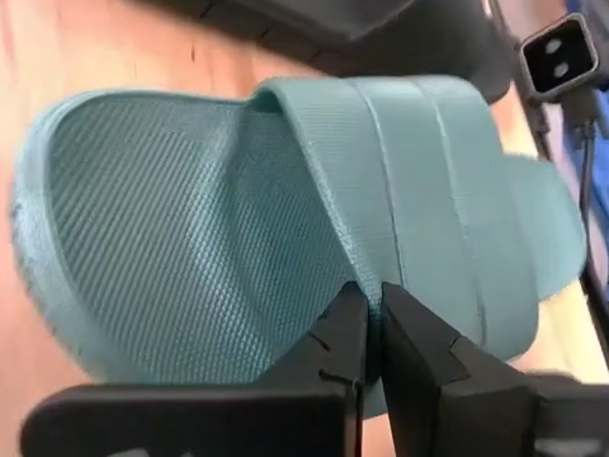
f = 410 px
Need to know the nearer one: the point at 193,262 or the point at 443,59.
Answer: Closer: the point at 193,262
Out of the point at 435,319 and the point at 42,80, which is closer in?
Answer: Should be the point at 435,319.
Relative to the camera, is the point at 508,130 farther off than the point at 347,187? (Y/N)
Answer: Y
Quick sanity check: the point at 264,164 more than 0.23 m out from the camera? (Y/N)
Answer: N
